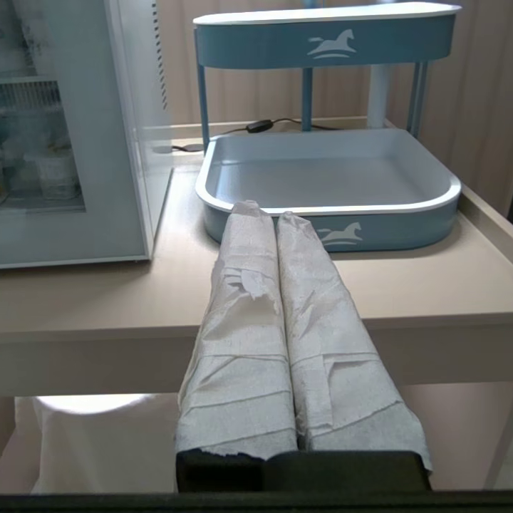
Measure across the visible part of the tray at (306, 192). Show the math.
Real size ≈ 32.9 cm
Edges: (199, 197), (460, 186)
Size in pixels = √((460 − 199)² + (197 − 186)²) = 261 px
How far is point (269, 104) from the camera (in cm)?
101.9
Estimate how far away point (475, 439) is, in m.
0.635
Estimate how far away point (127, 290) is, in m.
0.516
